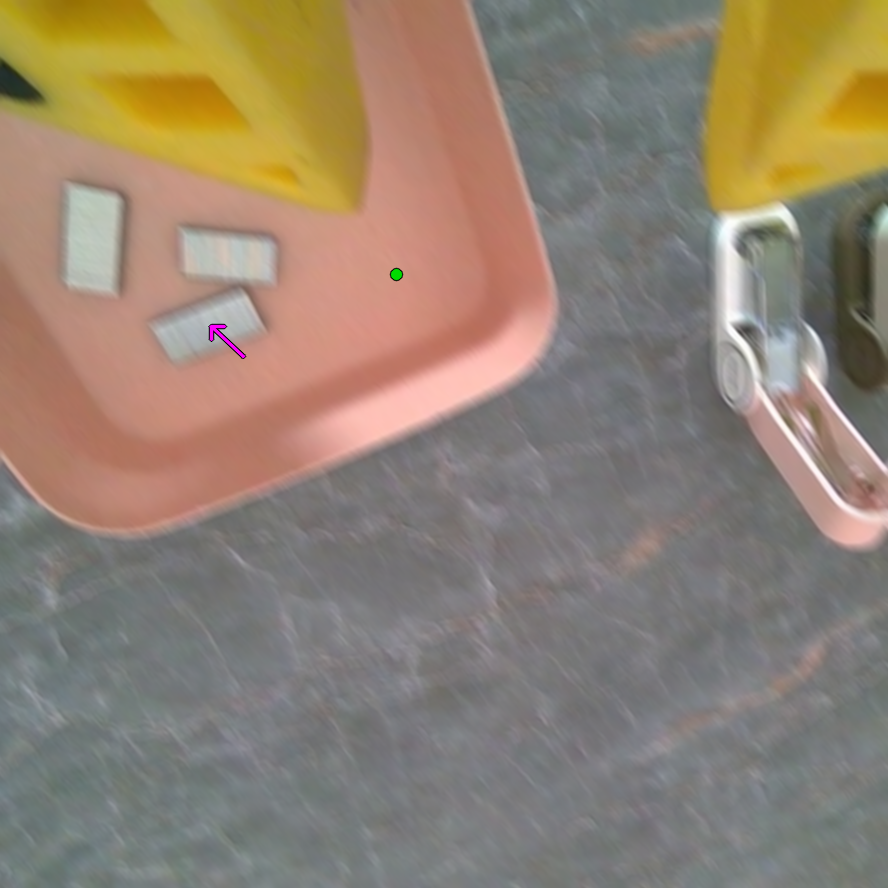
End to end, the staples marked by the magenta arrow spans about 3 cm.
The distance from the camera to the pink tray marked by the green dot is 21 cm.
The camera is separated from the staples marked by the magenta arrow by 19 cm.
